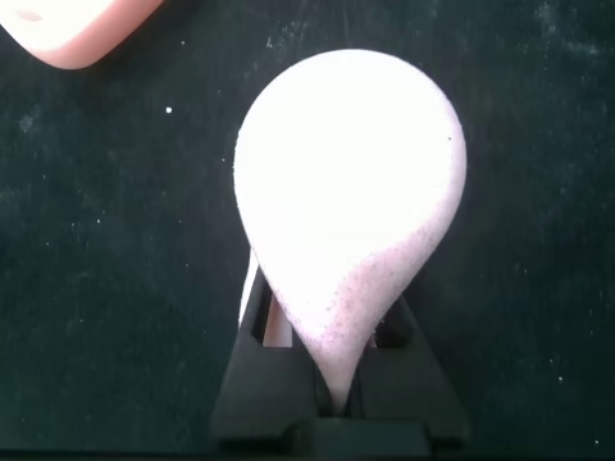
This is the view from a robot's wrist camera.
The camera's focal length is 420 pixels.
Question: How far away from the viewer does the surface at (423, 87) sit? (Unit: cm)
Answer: Estimated at 8.1 centimeters.

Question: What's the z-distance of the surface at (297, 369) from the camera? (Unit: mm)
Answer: Looks like 81 millimeters.

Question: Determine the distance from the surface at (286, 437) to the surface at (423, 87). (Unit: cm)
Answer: Just about 6.8 centimeters.

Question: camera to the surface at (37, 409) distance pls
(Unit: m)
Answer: The camera is 0.140 meters from the surface at (37, 409).

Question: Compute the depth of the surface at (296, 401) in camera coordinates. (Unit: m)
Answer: Looks like 0.075 meters.

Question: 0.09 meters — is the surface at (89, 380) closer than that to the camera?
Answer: nope

